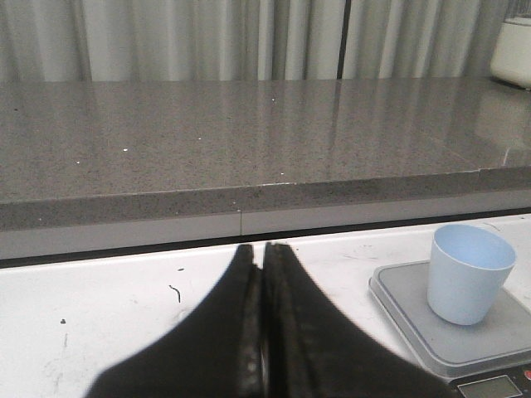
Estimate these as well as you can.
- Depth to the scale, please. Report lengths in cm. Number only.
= 42.4
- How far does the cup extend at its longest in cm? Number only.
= 10.2
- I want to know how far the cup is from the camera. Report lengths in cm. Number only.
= 37.9
